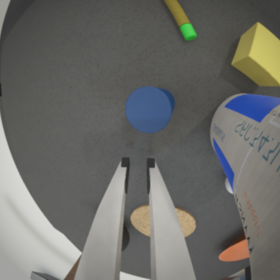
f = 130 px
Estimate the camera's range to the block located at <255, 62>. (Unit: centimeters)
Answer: 4.8 cm
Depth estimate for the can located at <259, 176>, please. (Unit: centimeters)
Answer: 2.7 cm
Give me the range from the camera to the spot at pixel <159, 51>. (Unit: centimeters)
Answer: 9.2 cm
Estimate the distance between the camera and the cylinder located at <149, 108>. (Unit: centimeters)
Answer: 6.5 cm
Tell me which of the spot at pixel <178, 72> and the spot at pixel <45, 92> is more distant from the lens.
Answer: The spot at pixel <45, 92>
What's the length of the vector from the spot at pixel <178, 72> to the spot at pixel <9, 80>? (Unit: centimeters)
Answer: 37.8 cm
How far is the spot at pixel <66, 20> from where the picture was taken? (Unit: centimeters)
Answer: 9.8 cm
